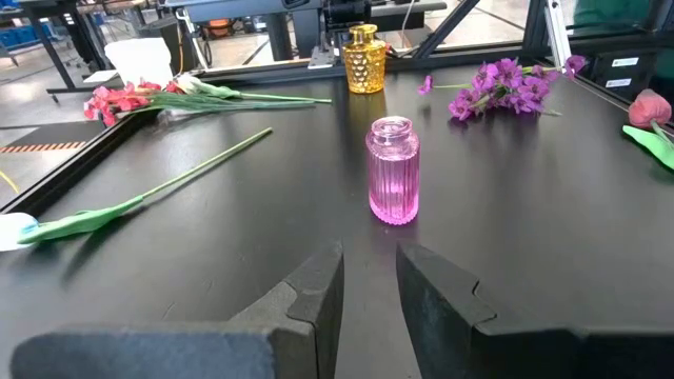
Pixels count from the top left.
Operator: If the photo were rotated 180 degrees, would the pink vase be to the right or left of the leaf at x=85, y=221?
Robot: Left.
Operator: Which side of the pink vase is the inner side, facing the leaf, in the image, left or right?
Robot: Left.
